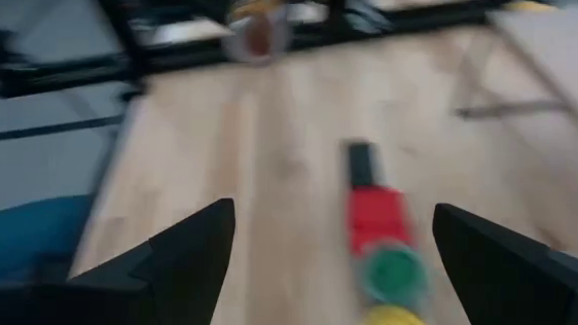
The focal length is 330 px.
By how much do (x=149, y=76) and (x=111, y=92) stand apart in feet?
0.235

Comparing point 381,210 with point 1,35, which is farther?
point 1,35

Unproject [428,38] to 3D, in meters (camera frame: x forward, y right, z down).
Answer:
(0.573, 0.247, -0.220)

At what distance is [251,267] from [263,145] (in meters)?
0.174

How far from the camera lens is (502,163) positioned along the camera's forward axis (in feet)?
1.256

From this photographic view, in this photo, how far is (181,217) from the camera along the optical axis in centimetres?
40.2

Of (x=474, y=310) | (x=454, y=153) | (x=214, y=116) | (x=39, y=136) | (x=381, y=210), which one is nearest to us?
(x=474, y=310)

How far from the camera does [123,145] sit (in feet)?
1.646

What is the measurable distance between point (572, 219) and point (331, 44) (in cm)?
44.3

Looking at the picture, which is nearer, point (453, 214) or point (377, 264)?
point (453, 214)

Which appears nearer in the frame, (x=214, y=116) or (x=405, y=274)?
(x=405, y=274)

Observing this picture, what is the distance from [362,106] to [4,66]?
0.627 meters

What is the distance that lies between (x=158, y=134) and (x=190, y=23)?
32.7 centimetres

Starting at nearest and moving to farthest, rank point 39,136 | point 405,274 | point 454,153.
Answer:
point 405,274 → point 454,153 → point 39,136

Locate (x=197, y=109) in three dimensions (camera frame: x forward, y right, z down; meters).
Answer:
(0.534, -0.144, -0.084)

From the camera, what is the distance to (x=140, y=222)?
40.6cm

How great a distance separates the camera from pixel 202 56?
0.609m

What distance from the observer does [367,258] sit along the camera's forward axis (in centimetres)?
22.4

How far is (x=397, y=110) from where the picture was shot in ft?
1.533

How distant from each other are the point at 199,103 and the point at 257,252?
0.290 m

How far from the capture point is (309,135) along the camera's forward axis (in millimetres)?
461

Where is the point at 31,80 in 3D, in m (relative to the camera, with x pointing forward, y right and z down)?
(0.632, -0.477, -0.152)

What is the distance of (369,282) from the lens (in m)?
0.214
